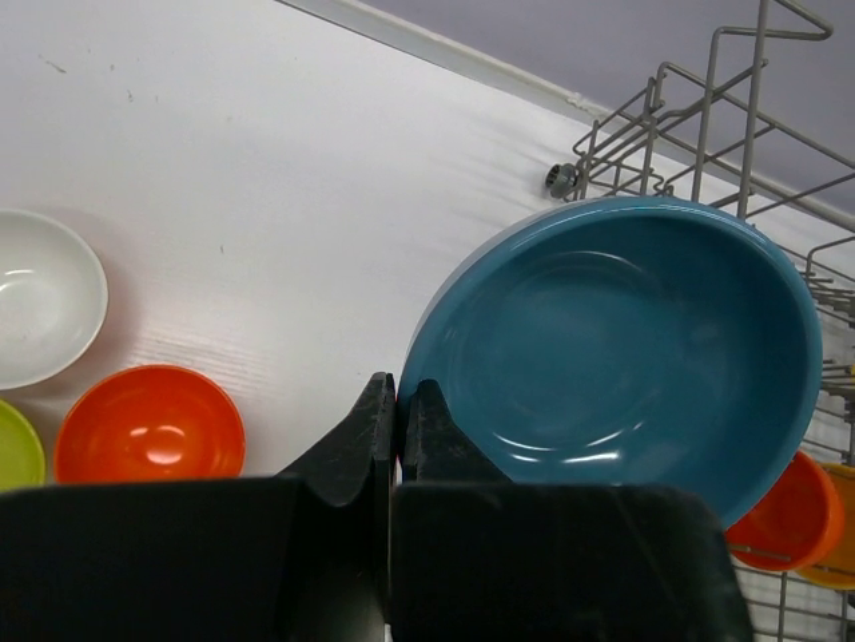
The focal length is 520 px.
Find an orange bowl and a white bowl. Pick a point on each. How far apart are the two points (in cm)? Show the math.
Orange bowl: at (155, 421), depth ≈ 37.5 cm
White bowl: at (51, 273), depth ≈ 37.3 cm
Offset across the image ≈ 13.1 cm
Depth offset = 37.5 - 37.3 = 0.2 cm
Total distance = sqrt(offset across the image^2 + depth offset^2) = sqrt(13.1^2 + 0.2^2) = 13.1 cm
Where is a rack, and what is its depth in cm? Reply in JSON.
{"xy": [651, 133], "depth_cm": 38.9}
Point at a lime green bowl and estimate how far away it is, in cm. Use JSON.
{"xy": [22, 455], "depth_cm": 35.3}
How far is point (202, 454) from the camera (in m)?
0.380
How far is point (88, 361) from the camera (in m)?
0.381
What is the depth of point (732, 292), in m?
0.150
